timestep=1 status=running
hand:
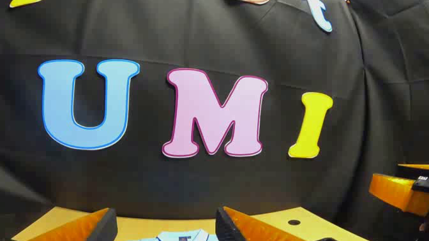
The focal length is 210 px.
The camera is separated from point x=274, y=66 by 71.5 cm.
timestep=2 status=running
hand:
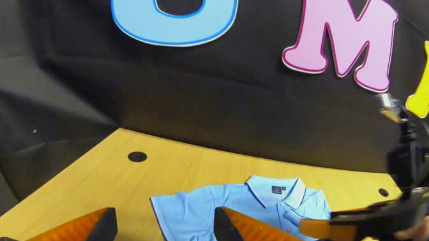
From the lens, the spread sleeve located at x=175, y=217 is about 35.3 cm away.
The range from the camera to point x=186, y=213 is 37.1 cm.
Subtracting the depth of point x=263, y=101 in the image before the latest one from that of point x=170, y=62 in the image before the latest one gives -10.2 cm.
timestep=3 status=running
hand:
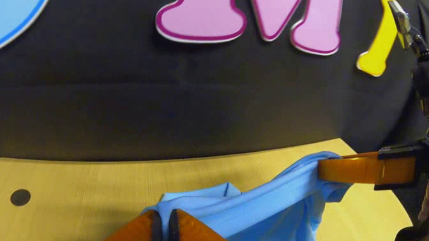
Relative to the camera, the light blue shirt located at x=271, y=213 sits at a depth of 17.2 cm.
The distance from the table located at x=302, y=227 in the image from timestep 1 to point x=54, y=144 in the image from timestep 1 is 97.1 cm.
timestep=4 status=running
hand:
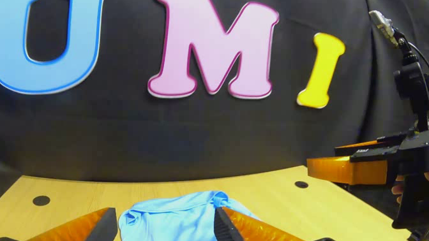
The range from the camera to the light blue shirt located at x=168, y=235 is 37.3 cm.
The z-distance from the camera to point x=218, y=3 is 42.8 cm.
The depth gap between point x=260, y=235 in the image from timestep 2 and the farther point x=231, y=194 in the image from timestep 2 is 36.2 cm.
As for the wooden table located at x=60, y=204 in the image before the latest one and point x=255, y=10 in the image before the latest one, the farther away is the wooden table located at x=60, y=204 in the image before the latest one.
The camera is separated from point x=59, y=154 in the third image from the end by 55.2 cm.
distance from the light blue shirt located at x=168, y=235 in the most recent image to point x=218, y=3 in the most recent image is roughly 61.5 cm
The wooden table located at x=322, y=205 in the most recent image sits 54.2 cm from the camera.
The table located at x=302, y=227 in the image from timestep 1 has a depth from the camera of 66.7 cm.
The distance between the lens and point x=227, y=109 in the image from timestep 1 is 66.6 cm.
